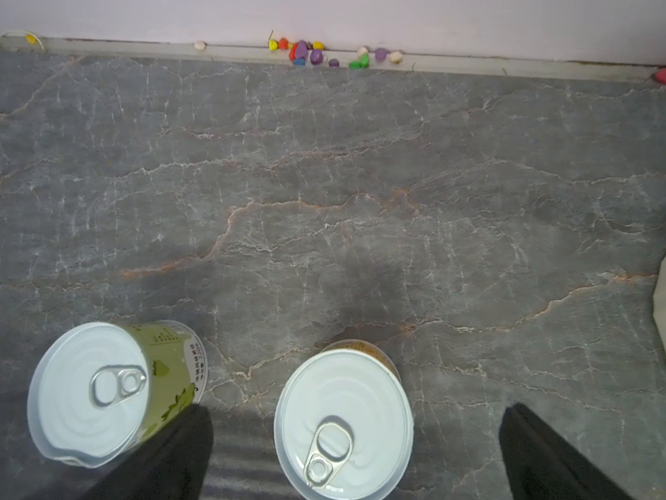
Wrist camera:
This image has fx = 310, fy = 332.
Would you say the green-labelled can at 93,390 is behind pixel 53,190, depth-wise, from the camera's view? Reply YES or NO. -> NO
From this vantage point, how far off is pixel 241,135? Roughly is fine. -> 276 millimeters
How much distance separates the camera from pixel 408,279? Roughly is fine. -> 233 millimeters
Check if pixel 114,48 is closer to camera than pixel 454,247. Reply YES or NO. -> NO
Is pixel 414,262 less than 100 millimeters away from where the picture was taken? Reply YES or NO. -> NO
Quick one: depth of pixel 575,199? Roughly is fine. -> 225 millimeters
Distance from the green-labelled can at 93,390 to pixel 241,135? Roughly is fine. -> 199 millimeters
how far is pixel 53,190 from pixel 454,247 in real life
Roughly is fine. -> 352 millimeters
